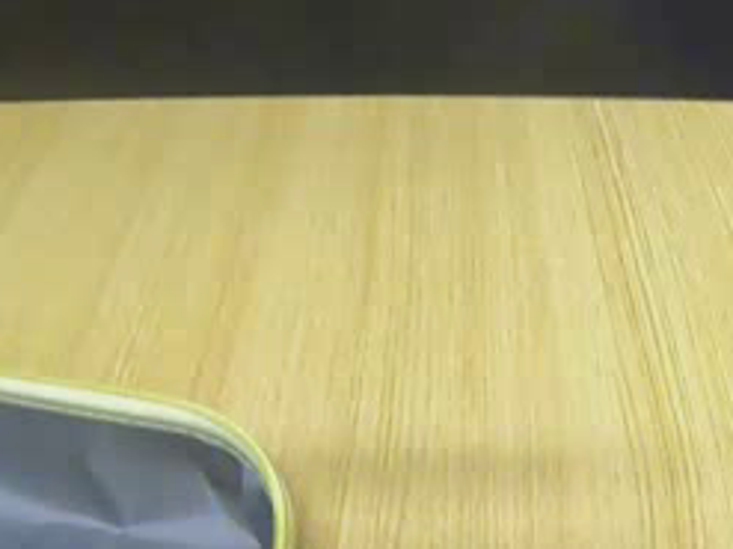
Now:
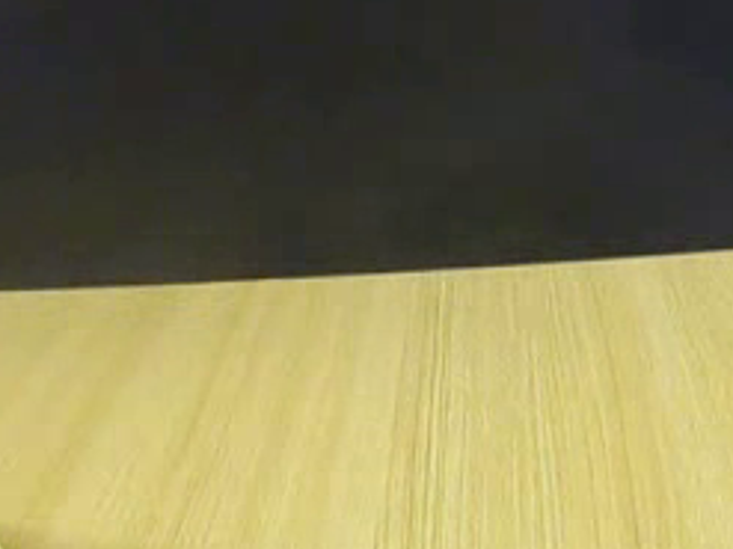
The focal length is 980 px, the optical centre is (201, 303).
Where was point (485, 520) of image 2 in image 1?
[730, 390]
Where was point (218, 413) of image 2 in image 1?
[403, 254]
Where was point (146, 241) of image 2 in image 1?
[287, 53]
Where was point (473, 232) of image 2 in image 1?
[650, 68]
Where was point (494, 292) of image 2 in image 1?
[663, 132]
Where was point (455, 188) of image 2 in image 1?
[645, 20]
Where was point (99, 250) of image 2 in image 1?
[227, 61]
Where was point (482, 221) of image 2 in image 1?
[662, 56]
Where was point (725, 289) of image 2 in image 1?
out of view
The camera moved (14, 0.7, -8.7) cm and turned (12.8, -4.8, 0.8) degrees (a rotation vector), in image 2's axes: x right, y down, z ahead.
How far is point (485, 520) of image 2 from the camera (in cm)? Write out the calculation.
Match in image 1: (730, 390)
Lens distortion: too large to triangulate
Depth by eye ≈ 46.2 cm
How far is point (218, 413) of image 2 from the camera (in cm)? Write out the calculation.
Match in image 1: (403, 254)
Lens distortion: too large to triangulate
Depth by eye ≈ 58.2 cm
